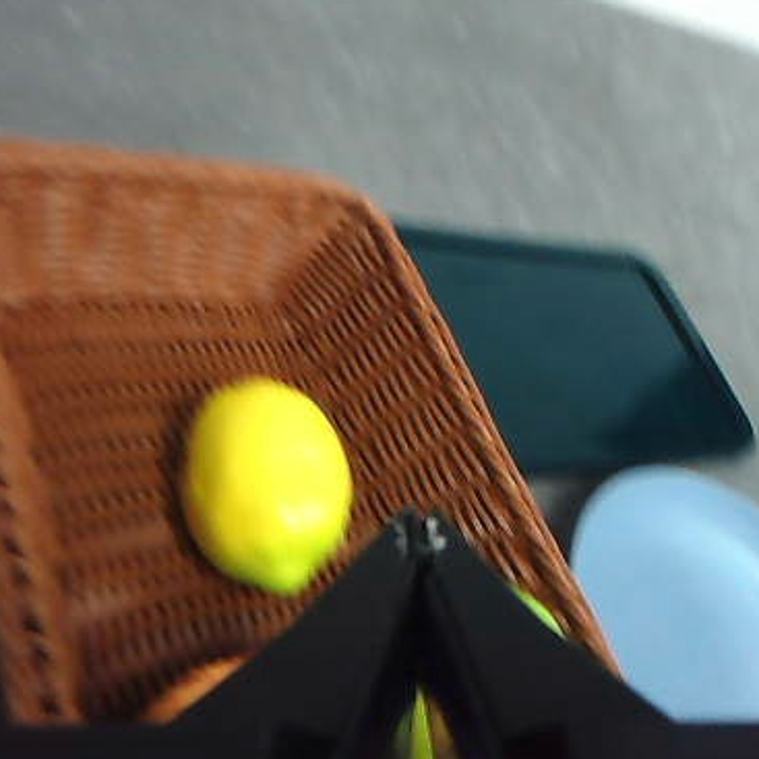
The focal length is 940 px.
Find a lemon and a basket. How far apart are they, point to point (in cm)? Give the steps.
Lemon: pixel (267, 480), depth ≈ 30.7 cm
Basket: pixel (106, 284), depth ≈ 38.3 cm
Offset in the image plane ≈ 10.4 cm
Depth offset = 38.3 - 30.7 = 7.6 cm
Total distance = sqrt(offset in the image plane^2 + depth offset^2) = sqrt(10.4^2 + 7.6^2) = 12.9 cm
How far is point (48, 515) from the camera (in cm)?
31.3
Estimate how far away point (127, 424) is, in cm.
35.3
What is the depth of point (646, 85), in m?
0.876
